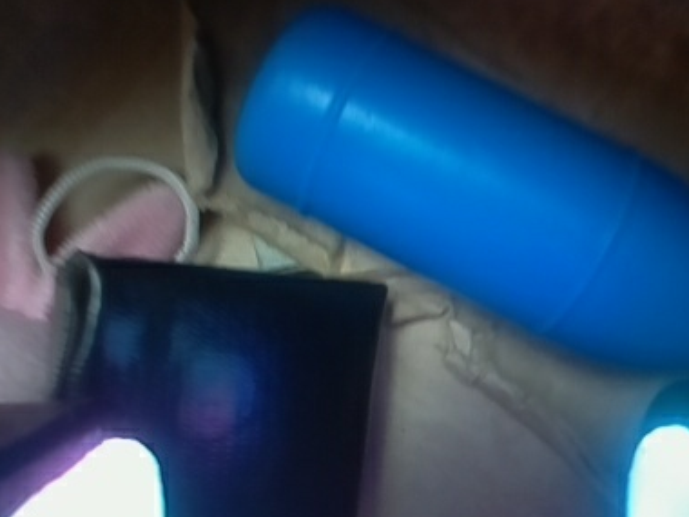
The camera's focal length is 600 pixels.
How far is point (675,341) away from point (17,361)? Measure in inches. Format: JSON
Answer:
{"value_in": 3.7}
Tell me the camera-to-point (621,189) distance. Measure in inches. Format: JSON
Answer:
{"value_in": 3.2}
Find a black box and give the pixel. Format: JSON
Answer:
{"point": [229, 416]}
